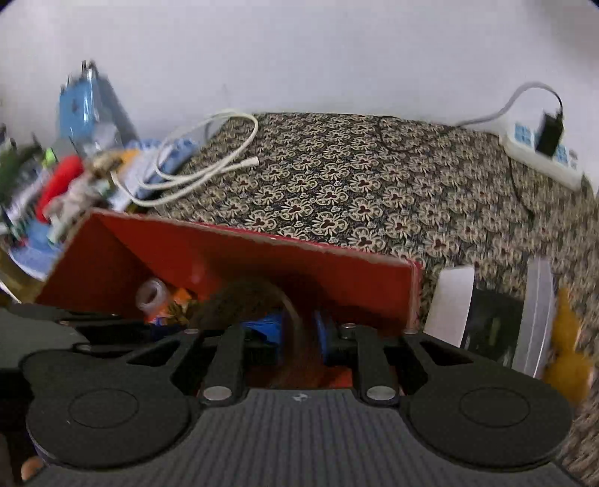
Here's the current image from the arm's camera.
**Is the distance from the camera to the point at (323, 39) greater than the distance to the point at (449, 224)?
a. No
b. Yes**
b

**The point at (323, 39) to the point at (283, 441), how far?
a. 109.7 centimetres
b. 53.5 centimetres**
b

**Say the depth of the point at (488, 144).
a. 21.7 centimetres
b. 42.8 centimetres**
b

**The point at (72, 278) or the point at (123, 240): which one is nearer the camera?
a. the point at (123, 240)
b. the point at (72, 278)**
b

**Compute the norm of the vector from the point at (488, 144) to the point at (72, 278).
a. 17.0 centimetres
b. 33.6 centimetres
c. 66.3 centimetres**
c

